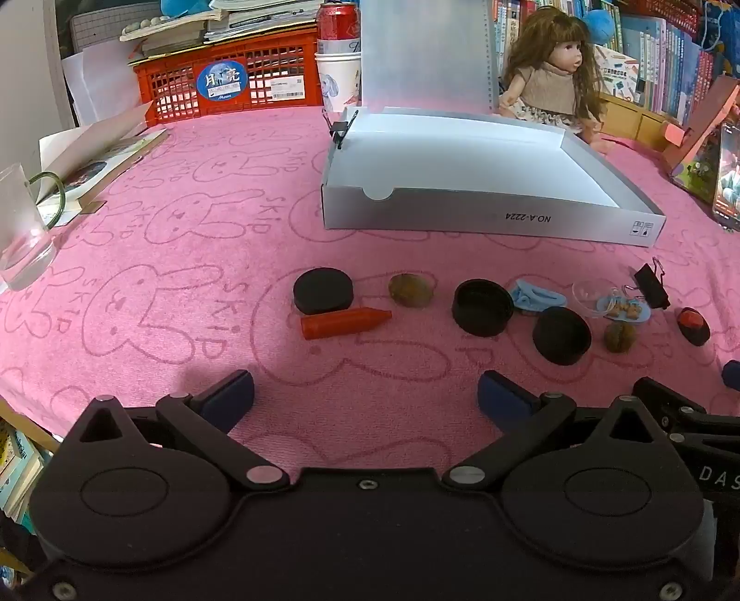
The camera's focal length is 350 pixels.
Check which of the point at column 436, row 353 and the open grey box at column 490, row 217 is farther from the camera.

the open grey box at column 490, row 217

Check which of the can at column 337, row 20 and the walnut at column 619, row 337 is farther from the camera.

the can

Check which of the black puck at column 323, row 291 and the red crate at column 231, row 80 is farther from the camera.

the red crate

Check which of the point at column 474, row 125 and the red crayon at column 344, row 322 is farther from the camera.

the point at column 474, row 125

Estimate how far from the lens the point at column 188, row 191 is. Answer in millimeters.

about 299 millimeters

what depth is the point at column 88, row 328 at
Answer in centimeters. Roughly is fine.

about 17 centimeters

